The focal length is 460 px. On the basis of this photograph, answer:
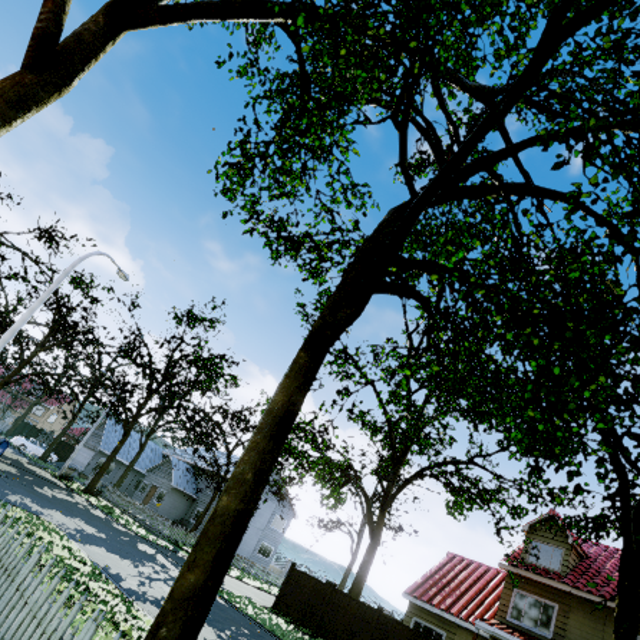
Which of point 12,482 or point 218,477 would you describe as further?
point 218,477

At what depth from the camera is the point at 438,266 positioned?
9.70m

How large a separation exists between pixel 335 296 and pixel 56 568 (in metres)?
8.40

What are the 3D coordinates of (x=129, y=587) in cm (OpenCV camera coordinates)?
(-509, 726, 1235)

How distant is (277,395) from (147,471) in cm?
4709

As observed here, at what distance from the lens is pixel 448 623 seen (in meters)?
22.0

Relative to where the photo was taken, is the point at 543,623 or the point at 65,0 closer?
the point at 65,0

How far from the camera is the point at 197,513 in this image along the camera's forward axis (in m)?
45.7

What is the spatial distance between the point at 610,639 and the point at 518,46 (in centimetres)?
2382

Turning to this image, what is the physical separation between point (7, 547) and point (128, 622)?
403 cm

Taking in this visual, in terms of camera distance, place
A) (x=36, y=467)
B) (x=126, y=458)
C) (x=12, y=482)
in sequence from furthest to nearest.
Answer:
1. (x=126, y=458)
2. (x=36, y=467)
3. (x=12, y=482)

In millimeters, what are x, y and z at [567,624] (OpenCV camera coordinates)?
(10601, 13067, 18327)

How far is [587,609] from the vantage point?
719 inches

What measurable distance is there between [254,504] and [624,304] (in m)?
7.34

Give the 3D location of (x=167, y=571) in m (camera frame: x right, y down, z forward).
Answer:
(-5.97, 9.98, 17.99)

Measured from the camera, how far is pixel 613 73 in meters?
9.06

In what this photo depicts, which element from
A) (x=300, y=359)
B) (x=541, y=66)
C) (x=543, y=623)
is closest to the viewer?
(x=541, y=66)

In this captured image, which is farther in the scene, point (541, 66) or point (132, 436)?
point (132, 436)

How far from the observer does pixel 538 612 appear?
19.3 metres

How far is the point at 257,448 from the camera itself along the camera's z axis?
341 inches

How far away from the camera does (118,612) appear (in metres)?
9.36

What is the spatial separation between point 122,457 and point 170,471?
6456mm

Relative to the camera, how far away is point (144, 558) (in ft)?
60.1
